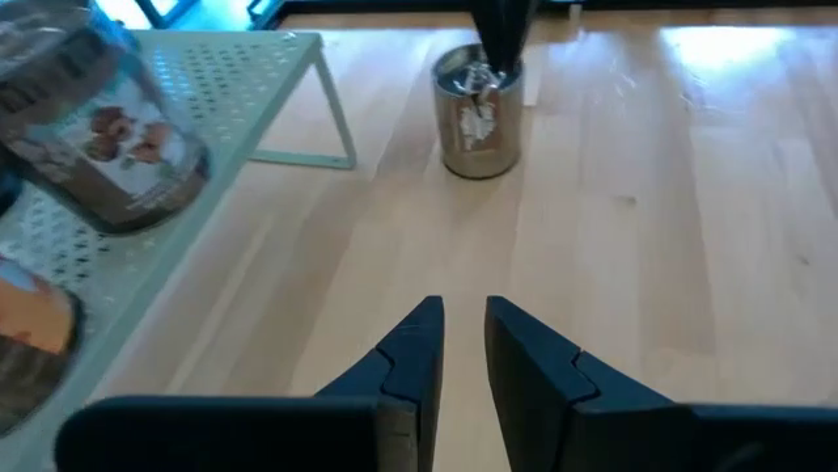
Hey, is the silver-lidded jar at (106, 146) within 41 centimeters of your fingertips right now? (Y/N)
Y
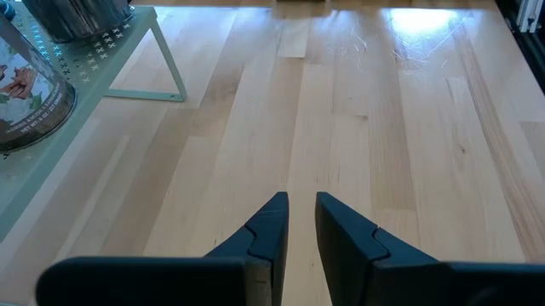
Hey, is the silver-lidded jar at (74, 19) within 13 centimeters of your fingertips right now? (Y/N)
N
